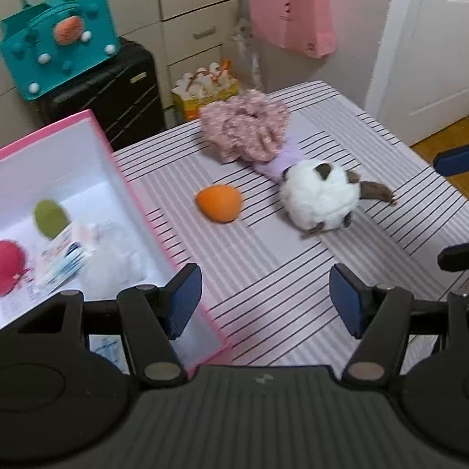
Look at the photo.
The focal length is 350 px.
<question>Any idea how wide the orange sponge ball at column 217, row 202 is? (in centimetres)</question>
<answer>The width across the orange sponge ball at column 217, row 202 works out to 4.7cm.</answer>
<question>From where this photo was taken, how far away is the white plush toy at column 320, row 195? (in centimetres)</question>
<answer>The white plush toy at column 320, row 195 is at a depth of 33.6cm.</answer>
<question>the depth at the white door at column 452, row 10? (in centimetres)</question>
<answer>The range from the camera to the white door at column 452, row 10 is 91.3cm.</answer>
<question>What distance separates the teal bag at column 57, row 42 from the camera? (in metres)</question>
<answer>The teal bag at column 57, row 42 appears at a camera distance of 0.666m.</answer>
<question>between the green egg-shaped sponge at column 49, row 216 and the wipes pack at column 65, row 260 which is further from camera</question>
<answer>Of the green egg-shaped sponge at column 49, row 216 and the wipes pack at column 65, row 260, the one with the larger depth is the green egg-shaped sponge.</answer>
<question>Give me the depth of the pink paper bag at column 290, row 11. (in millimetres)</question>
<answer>Relative to the camera, the pink paper bag at column 290, row 11 sits at a depth of 964mm.</answer>
